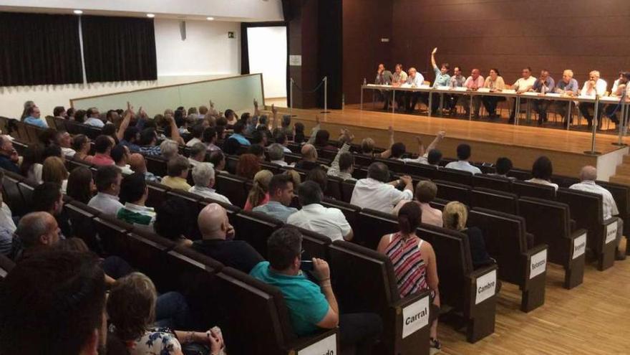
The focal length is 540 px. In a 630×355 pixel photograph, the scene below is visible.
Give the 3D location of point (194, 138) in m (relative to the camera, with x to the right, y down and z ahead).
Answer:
(-1.61, -0.52, 7.23)

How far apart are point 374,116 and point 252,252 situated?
9.68m

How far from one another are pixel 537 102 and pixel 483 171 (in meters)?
4.79

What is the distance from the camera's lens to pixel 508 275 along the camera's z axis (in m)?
4.10

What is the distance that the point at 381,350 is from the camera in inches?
119

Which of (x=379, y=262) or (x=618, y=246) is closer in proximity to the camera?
(x=379, y=262)

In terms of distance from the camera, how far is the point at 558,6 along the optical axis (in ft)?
41.3

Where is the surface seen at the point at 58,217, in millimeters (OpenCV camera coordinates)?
(-1752, 274, 3701)

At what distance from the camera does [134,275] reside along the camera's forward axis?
6.32 feet

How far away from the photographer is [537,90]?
11008mm

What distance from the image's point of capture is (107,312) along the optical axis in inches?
73.9

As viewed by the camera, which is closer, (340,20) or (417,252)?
(417,252)

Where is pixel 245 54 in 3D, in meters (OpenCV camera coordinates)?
(-2.06, -3.64, 16.14)

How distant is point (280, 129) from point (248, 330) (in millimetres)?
5256

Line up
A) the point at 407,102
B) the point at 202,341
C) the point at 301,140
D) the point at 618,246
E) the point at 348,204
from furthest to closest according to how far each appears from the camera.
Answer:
1. the point at 407,102
2. the point at 301,140
3. the point at 618,246
4. the point at 348,204
5. the point at 202,341

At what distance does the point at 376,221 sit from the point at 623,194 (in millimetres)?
3062

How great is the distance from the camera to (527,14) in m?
13.1

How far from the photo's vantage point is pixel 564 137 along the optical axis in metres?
9.14

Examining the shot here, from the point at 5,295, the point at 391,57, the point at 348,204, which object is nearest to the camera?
the point at 5,295

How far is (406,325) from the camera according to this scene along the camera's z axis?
2.99 meters

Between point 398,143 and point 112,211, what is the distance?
382cm

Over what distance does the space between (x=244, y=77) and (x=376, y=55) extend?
4.38m
